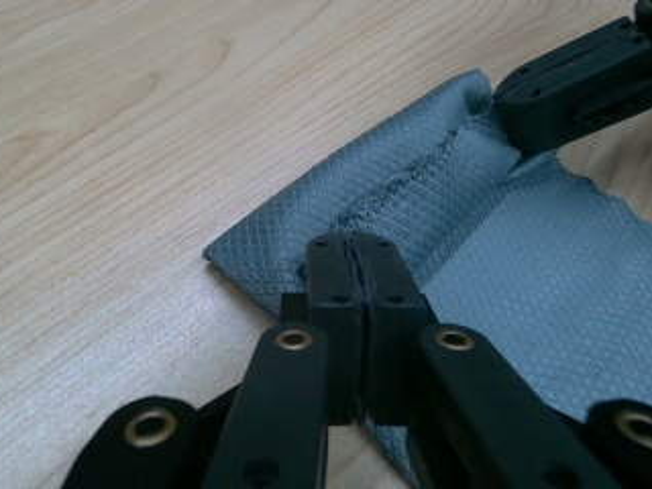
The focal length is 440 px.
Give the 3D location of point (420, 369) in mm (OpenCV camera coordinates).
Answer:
(14, 19, 69)

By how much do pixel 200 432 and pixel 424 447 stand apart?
3.5 cm

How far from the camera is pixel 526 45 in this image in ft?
0.665

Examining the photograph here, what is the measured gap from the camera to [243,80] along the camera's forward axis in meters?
0.169

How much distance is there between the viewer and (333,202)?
10.8 centimetres

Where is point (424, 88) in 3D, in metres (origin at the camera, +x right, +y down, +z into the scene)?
(0.039, -0.063, 0.180)

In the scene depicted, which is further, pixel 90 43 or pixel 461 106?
pixel 90 43

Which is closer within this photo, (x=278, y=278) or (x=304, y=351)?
(x=304, y=351)

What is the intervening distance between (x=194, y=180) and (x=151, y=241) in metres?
0.026

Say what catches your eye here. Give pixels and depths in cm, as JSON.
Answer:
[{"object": "folded hem", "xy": [402, 172], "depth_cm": 11.8}]

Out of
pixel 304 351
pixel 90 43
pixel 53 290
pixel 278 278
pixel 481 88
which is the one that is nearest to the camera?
pixel 304 351

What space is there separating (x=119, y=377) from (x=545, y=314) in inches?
4.34

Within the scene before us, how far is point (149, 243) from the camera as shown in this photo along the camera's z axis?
0.130 m

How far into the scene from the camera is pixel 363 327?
0.258 feet

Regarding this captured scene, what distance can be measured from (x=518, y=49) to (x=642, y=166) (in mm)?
72

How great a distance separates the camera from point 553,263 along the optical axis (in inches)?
5.07

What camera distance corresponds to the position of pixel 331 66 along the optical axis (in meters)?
0.179

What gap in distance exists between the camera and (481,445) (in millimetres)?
51
